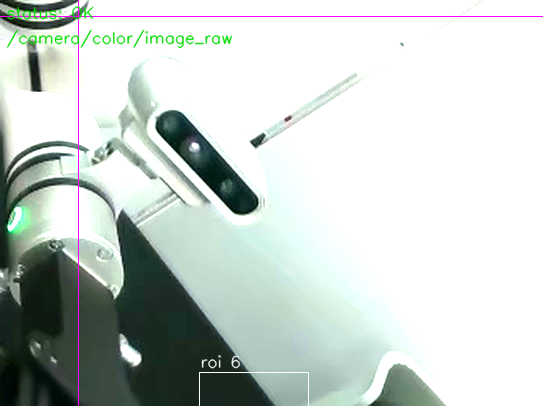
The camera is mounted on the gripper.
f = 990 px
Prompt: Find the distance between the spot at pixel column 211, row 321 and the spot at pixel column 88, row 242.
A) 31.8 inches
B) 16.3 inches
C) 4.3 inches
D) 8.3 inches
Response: B) 16.3 inches

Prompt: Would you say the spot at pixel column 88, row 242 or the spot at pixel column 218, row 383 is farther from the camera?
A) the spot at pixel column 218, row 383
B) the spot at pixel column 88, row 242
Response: A) the spot at pixel column 218, row 383

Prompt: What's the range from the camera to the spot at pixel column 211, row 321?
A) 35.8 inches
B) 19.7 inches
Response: A) 35.8 inches

